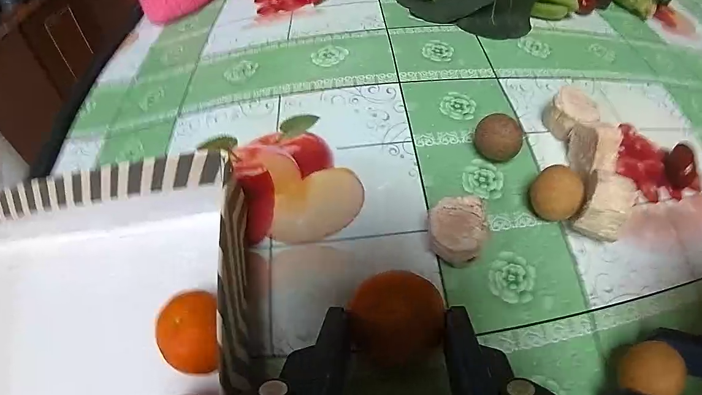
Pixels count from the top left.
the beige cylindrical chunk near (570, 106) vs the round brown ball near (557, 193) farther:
the beige cylindrical chunk
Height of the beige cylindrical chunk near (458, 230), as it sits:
1.9 centimetres
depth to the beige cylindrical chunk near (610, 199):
13.3 centimetres
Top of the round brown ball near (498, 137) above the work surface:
2.0 centimetres
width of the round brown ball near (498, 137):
2.2 centimetres
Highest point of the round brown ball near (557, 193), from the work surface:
2.1 centimetres
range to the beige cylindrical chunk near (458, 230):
13.5 centimetres
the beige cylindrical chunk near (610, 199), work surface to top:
2.7 centimetres
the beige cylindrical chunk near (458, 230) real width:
2.2 centimetres
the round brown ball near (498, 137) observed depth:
16.0 centimetres
